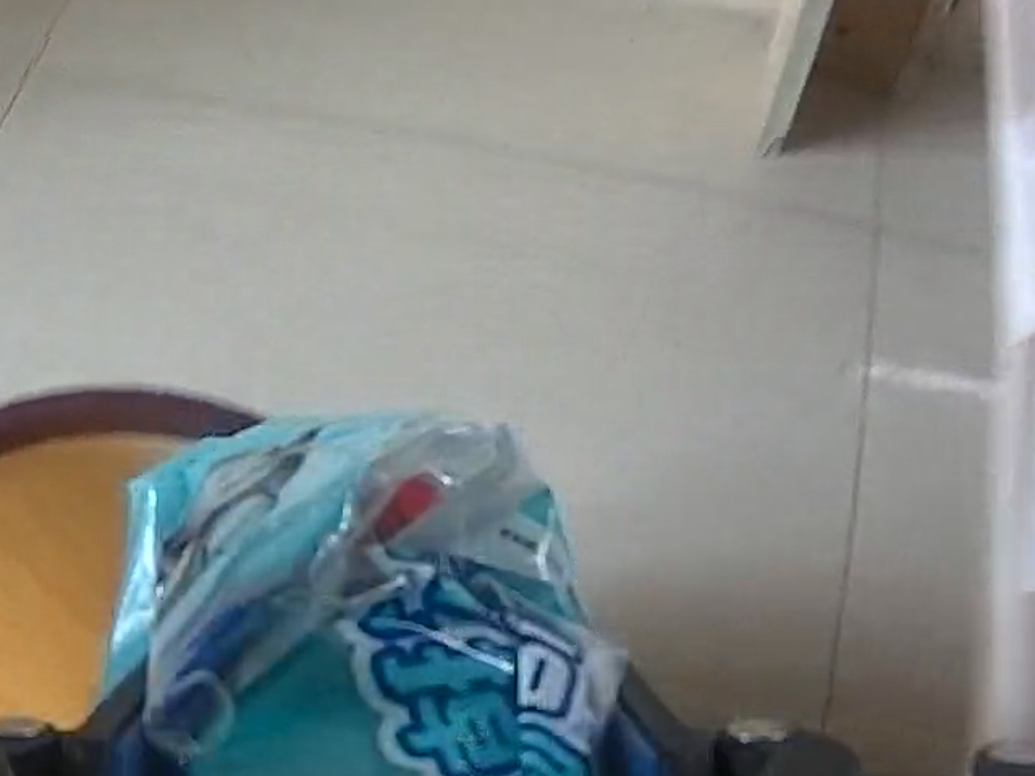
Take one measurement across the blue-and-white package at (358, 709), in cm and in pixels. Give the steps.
Real size ≈ 4.6 cm
Edge pixels: (147, 714), (613, 703)
Size in pixels = √((613 - 147)² + (714 - 703)²) = 466 px
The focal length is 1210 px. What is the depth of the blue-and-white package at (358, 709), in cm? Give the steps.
Depth = focal length × real size / size in pixels = 1210 × 4.6 / 466 = 11.9 cm
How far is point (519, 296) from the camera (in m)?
0.948
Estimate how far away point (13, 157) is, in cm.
103.5
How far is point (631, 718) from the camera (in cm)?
11.4
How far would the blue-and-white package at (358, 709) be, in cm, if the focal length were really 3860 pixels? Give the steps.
Depth = focal length × real size / size in pixels = 3860 × 4.6 / 466 = 38.1 cm
